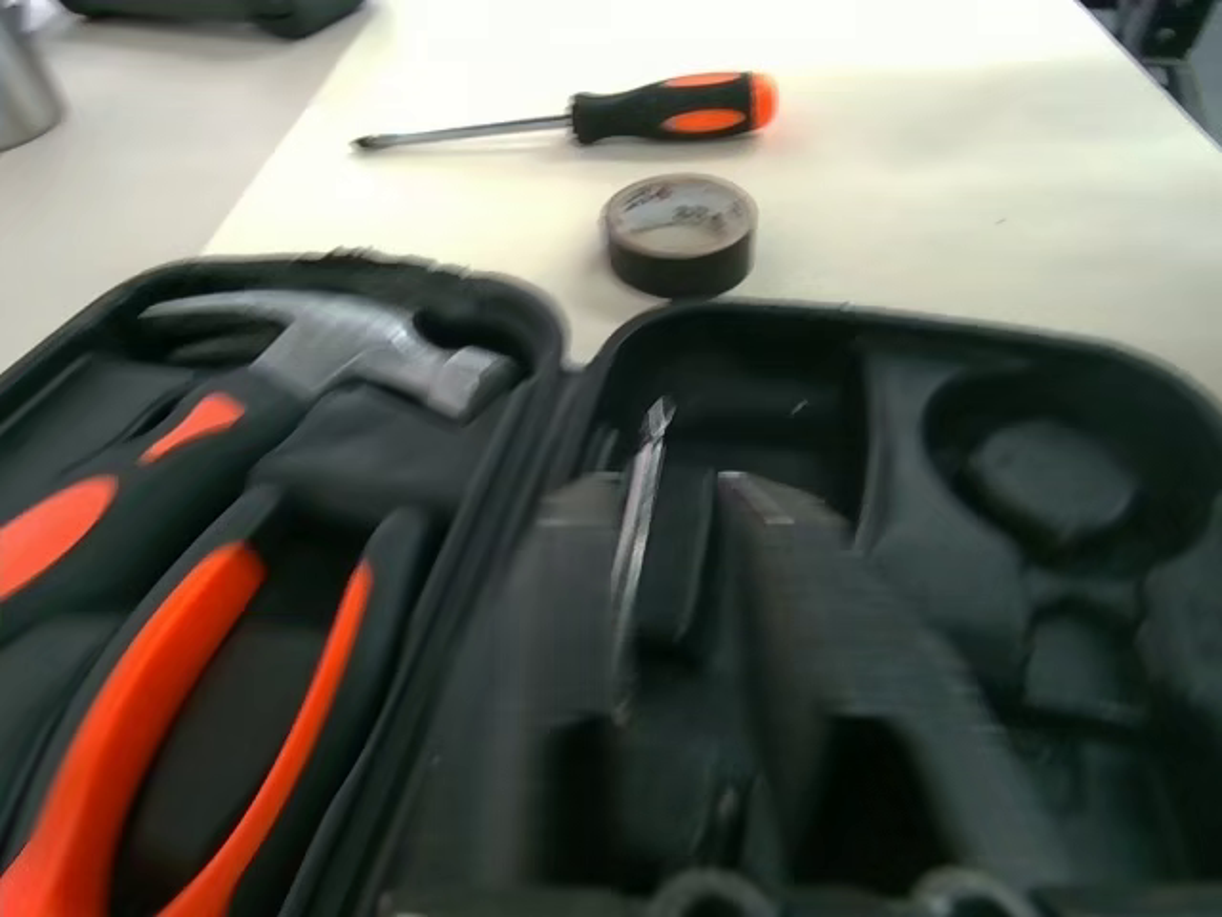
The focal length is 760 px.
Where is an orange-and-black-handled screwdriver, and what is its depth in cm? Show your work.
Location: (701, 106)
Endpoints: (353, 141), (775, 99)
Apparent span = √((775 - 353)² + (141 - 99)²) = 424 px
Physical span ≈ 18.4 cm
Distance = focal length · physical span / apparent span = 760 · 18.4 / 424 = 33.0 cm
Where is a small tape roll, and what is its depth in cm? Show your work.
Location: (680, 230)
Endpoints: (606, 235), (753, 235)
Apparent span = 753 - 606 = 147 px
Physical span ≈ 4.8 cm
Distance = focal length · physical span / apparent span = 760 · 4.8 / 147 = 24.8 cm
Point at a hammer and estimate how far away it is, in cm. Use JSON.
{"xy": [90, 545], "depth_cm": 14.7}
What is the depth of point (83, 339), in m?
0.199
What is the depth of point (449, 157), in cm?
32.2
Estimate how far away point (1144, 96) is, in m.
0.320
